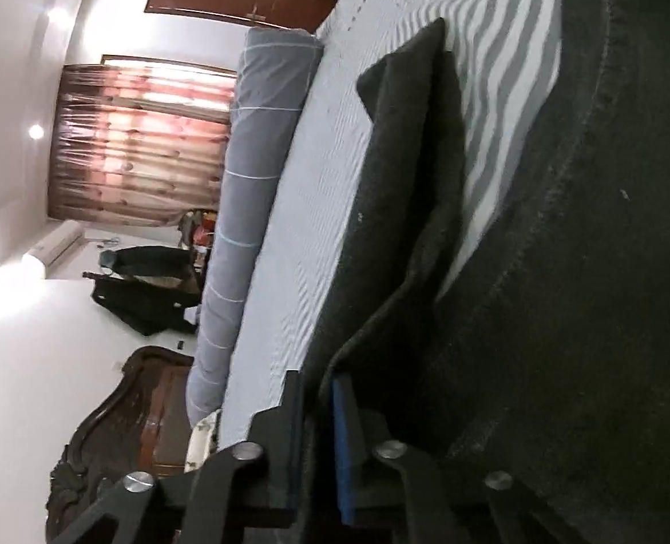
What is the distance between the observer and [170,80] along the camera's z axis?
2775mm

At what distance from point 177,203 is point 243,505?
12.308 ft

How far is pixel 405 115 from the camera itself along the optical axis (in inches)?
5.52

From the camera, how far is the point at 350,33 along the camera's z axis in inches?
19.32

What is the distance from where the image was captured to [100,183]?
3.069m

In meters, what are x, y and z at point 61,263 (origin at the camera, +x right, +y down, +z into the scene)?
(-2.472, -0.116, 2.518)

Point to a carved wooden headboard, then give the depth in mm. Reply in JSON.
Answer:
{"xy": [116, 417], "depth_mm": 1543}

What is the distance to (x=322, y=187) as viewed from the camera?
0.404 metres

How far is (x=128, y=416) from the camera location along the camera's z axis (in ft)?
5.171

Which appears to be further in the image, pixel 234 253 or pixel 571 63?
pixel 234 253

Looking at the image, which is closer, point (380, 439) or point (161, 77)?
point (380, 439)

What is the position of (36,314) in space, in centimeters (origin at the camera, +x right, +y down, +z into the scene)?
(-216.1, 27.9, 188.0)

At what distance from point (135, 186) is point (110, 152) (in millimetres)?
476

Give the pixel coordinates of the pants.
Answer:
(602,303)

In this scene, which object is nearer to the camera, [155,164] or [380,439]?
[380,439]

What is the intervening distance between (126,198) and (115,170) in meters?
0.337

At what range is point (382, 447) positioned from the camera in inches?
2.98

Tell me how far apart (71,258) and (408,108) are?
3531 mm

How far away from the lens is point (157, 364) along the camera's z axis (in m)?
1.961
